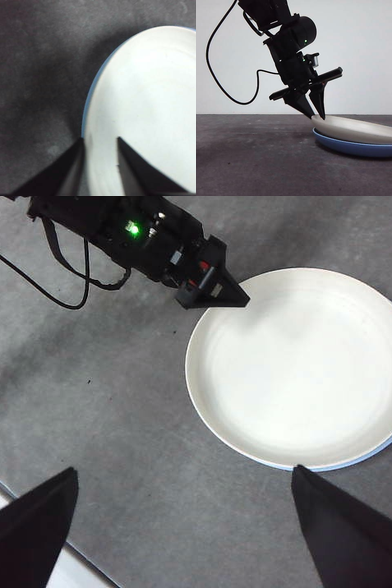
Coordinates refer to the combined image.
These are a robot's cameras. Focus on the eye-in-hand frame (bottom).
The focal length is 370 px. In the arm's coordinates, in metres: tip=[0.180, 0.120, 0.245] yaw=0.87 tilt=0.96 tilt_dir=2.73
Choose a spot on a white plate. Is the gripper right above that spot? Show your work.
White plate: pixel (302, 366)
Spot straight below the gripper: (286, 558)
Offset right in the picture ≈ 0.041 m
Offset up in the picture ≈ 0.170 m
Picture right, in the arm's axes = (cos(yaw), sin(yaw)) = (cos(0.87), sin(0.87)) = (0.645, 0.764)
Picture up, in the arm's axes = (-sin(yaw), cos(yaw)) = (-0.764, 0.645)
Move = offset right · picture right + offset up · picture up = 0.041 · (0.645, 0.764) + 0.170 · (-0.764, 0.645) = (-0.103, 0.141) m
Target = tip + move = (0.180, 0.120) + (-0.103, 0.141) = (0.077, 0.261) m
Length of the move = √((-0.103)² + 0.141²) = 0.175 m
Lined up (within 0.02 m)? 0.175 ≥ 0.02, so no
